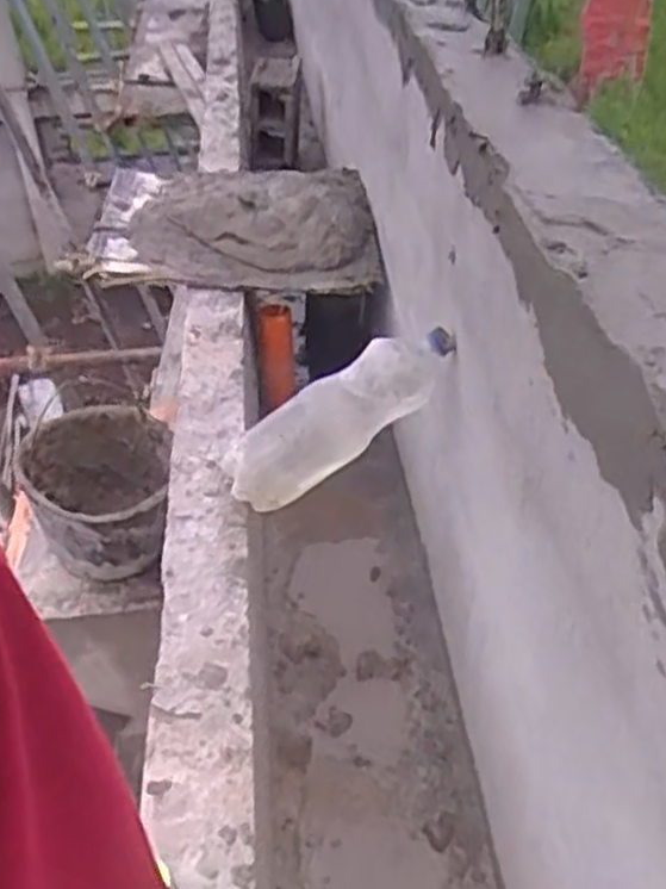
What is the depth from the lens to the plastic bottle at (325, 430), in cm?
99.8
